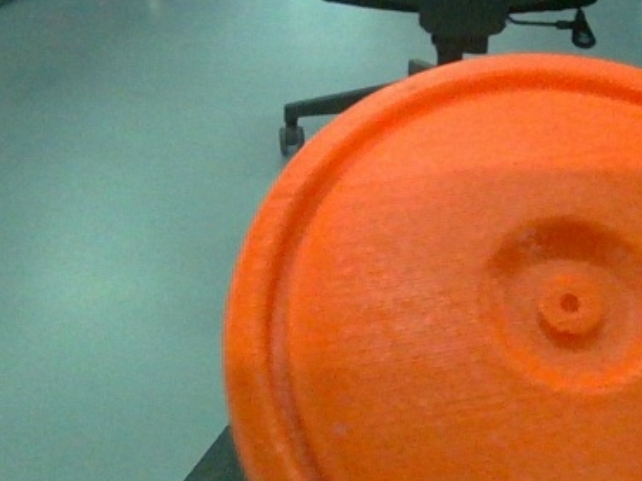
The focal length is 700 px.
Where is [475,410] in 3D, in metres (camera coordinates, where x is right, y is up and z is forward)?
(0.015, -0.017, 0.069)

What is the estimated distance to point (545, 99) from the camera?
0.211ft

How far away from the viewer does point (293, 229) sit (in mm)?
68

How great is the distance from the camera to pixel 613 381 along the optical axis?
0.07 meters

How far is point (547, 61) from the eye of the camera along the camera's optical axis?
0.213 ft

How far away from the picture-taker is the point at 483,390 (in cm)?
6.9

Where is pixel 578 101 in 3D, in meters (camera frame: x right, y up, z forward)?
(0.025, 0.013, 0.064)

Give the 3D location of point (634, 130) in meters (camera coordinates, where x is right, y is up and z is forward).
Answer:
(0.030, 0.011, 0.063)

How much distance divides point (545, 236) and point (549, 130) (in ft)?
0.03

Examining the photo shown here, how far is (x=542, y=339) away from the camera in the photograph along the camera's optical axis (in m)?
0.07

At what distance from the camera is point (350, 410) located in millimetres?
70

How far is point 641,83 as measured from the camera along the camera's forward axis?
63mm

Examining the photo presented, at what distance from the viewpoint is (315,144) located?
6.7 centimetres
